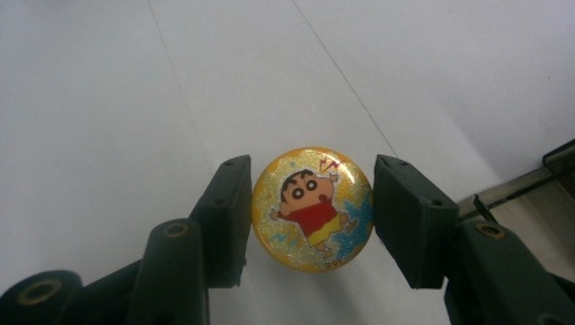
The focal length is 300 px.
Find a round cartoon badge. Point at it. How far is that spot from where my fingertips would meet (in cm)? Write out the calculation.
Where the fingertips would meet: at (310, 179), depth ≈ 11.2 cm
Round cartoon badge: at (312, 224), depth ≈ 8.4 cm
Forward = object depth - fingertip depth = 8.4 - 11.2 = -2.8 cm
Right of the fingertips ≈ -0.2 cm
Down from the fingertips ≈ 1.1 cm
Straight-line distance = √(forward² + right² + down²) = √((-2.8)² + (-0.2)² + 1.1²) = 3.0 cm
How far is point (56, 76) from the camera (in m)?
0.168
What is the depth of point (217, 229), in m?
0.069
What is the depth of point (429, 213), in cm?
6.7
